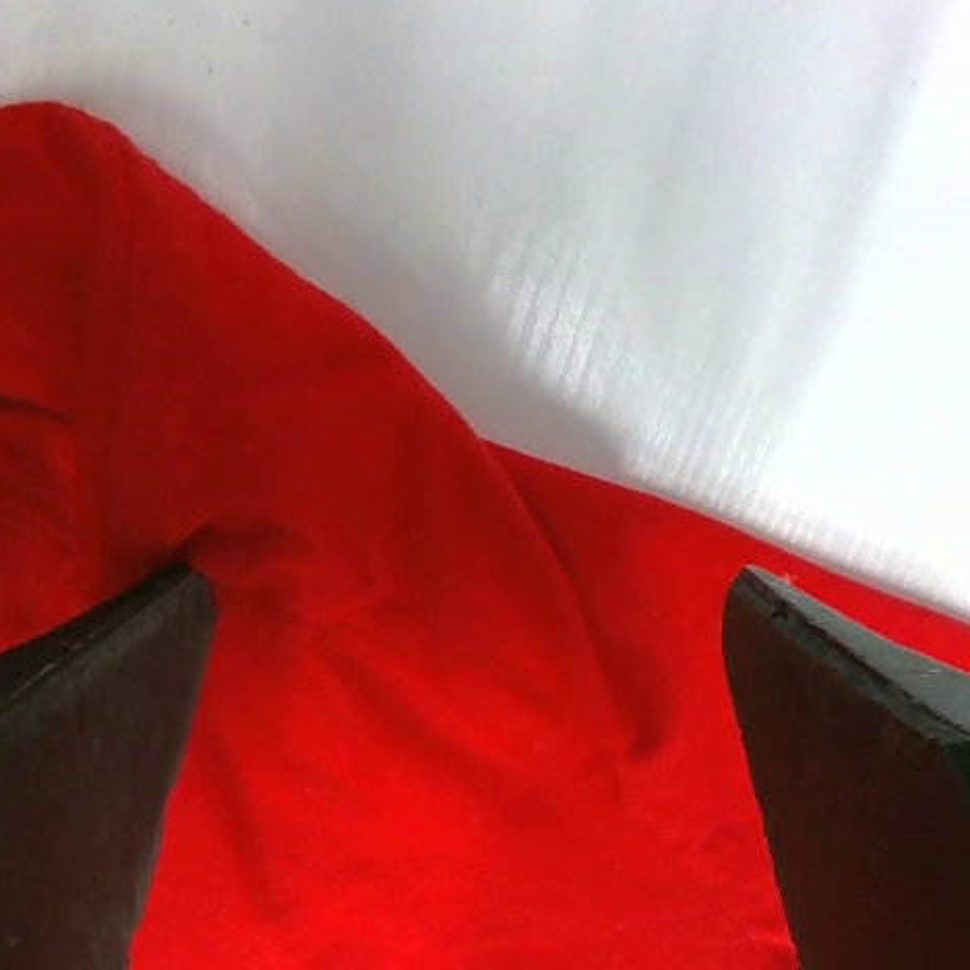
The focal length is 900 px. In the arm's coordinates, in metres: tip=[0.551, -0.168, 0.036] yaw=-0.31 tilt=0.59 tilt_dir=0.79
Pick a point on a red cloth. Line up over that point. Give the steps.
Red cloth: at (391, 497)
Spot straight below the gripper: (455, 589)
Error right in the image ≈ -0.011 m
Error up in the image ≈ 0.017 m
Image right, in the arm's axes = (cos(yaw), sin(yaw)) = (cos(-0.31), sin(-0.31)) = (0.952, -0.305)
Image up, in the arm's axes = (-sin(yaw), cos(yaw)) = (0.305, 0.952)
Move = error right · image right + error up · image up = -0.011 · (0.952, -0.305) + 0.017 · (0.305, 0.952) = (-0.005, 0.020) m
New position = tip + move = (0.551, -0.168) + (-0.005, 0.020) = (0.546, -0.148) m
Length of the move = √((-0.005)² + 0.020²) = 0.021 m
Lined up already (within 0.02 m)? 0.021 ≥ 0.02, so no
